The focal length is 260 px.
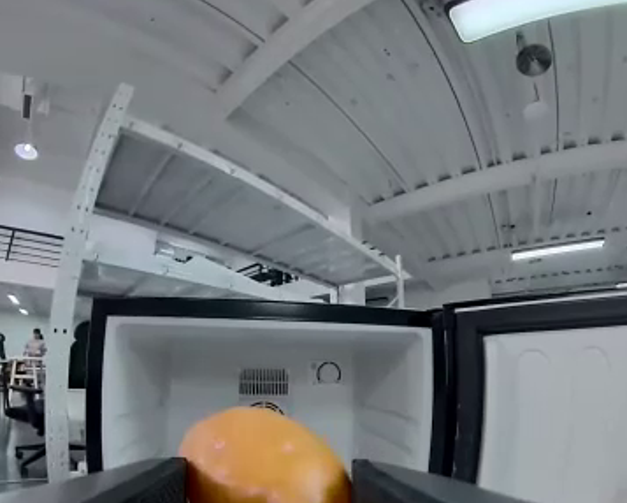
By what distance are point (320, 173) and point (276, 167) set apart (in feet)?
1.53

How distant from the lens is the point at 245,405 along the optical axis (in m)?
0.40

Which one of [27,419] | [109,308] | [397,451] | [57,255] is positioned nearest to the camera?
[109,308]

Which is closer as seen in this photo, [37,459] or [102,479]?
[102,479]

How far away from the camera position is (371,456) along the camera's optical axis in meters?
0.35

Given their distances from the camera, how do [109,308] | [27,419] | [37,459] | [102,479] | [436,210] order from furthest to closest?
[436,210]
[37,459]
[27,419]
[109,308]
[102,479]

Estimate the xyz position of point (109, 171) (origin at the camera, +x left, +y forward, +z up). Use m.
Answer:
(0.733, 0.845, 0.346)

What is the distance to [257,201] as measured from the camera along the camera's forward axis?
1.14 m

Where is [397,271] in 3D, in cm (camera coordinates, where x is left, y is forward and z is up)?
(-62.5, 198.6, -13.3)

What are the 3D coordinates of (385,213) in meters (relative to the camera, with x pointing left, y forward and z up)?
(-0.776, 2.979, 0.420)

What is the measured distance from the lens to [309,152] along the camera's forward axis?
92.36 inches

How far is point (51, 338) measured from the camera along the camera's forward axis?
38.4cm

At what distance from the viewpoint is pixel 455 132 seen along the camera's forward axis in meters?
2.09

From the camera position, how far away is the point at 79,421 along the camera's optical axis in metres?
0.36

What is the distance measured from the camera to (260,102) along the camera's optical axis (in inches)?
72.93

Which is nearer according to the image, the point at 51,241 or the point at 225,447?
the point at 225,447

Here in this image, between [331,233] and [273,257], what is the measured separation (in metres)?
0.48

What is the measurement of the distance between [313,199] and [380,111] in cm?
91.6

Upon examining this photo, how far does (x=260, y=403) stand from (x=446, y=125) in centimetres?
235.2

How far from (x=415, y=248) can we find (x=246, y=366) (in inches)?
157.56

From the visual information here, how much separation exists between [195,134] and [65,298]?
5.171 ft

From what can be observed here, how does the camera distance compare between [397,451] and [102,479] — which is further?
[397,451]

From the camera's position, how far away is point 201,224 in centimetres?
128.7
